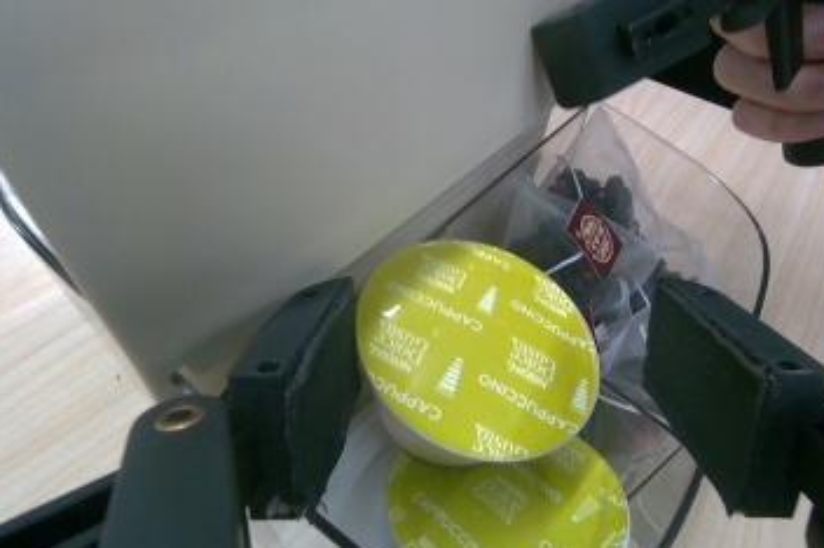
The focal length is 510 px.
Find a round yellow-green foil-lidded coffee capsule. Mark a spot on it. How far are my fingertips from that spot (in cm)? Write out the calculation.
Where the fingertips would meet: at (497, 315), depth ≈ 11.4 cm
Round yellow-green foil-lidded coffee capsule: at (481, 350), depth ≈ 8.7 cm
Ahead = object depth − fingertip depth = 8.7 − 11.4 = -2.7 cm
Right of the fingertips ≈ -0.5 cm
Down from the fingertips ≈ 0.4 cm
Straight-line distance = √(ahead² + right² + down²) = √((-2.7)² + (-0.5)² + 0.4²) = 2.8 cm
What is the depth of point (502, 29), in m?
0.118
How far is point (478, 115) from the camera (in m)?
0.125
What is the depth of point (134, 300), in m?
0.069
